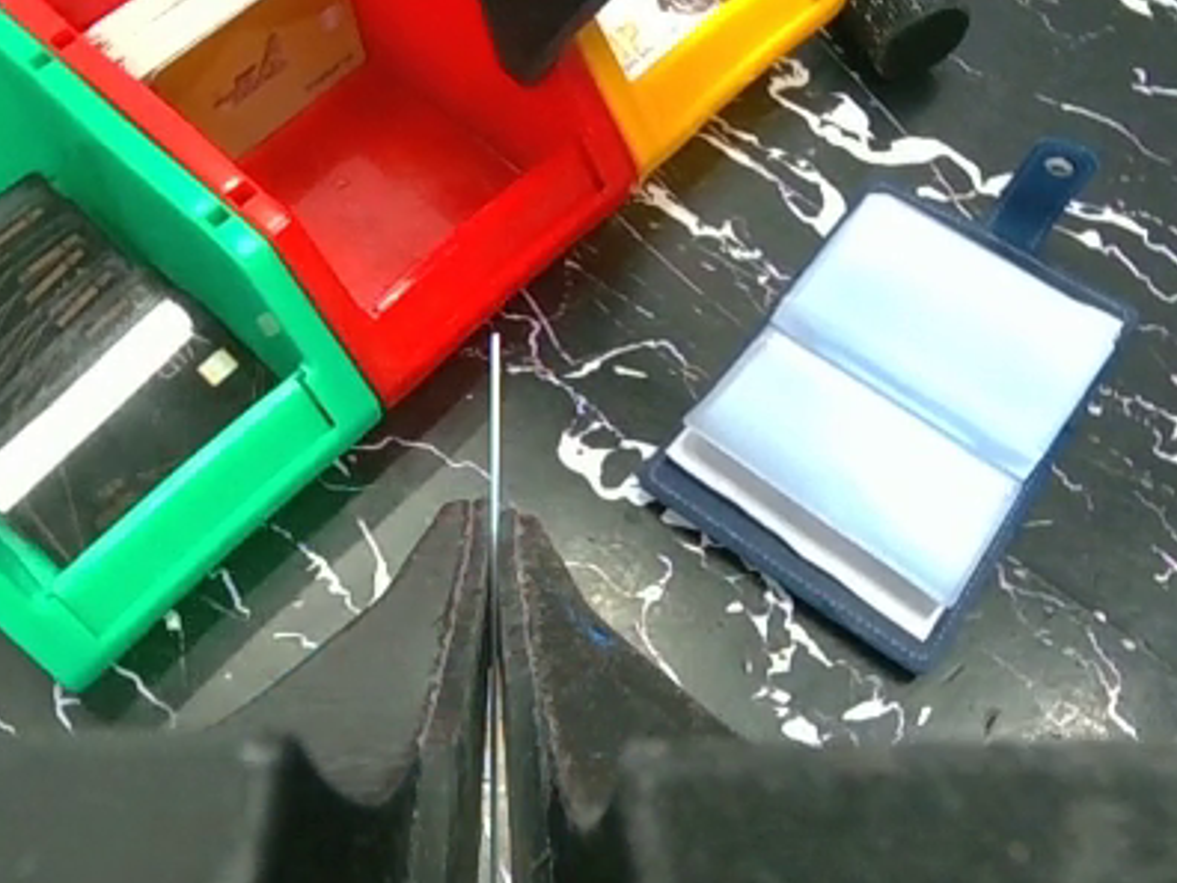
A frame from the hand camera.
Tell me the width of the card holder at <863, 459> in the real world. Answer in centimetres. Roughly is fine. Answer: Around 10cm.
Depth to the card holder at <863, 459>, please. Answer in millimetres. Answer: Around 364mm.
